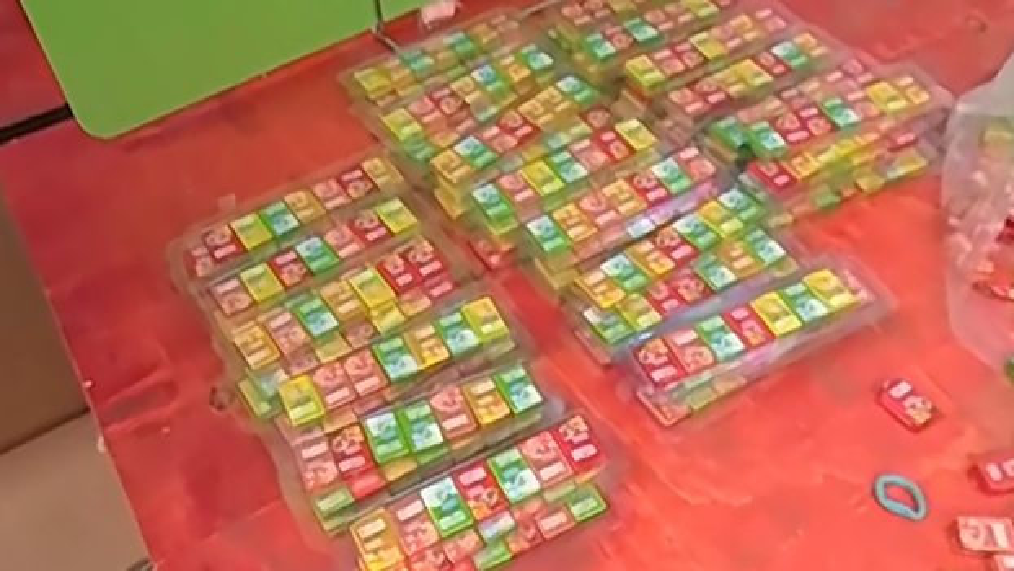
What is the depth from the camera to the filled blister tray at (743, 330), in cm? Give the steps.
Edges: (634, 393), (868, 273)
Real size across the view ≈ 13.9 cm
Apparent size = √((868 - 634)² + (393 - 273)²) = 263 px
Focal length ≈ 940 px
Depth = focal length × real size / apparent size = 940 × 13.9 / 263 = 49.7 cm
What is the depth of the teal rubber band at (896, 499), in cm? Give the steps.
Edges: (871, 485), (928, 507)
Real size across the view ≈ 2.9 cm
Apparent size = √((928 - 871)² + (507 - 485)²) = 61 px
Depth = focal length × real size / apparent size = 940 × 2.9 / 61 = 44.7 cm
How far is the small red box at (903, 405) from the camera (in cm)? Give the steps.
Edges: (882, 383), (930, 423)
Real size across the view ≈ 3.2 cm
Apparent size = √((930 - 882)² + (423 - 383)²) = 62 px
Depth = focal length × real size / apparent size = 940 × 3.2 / 62 = 48.5 cm
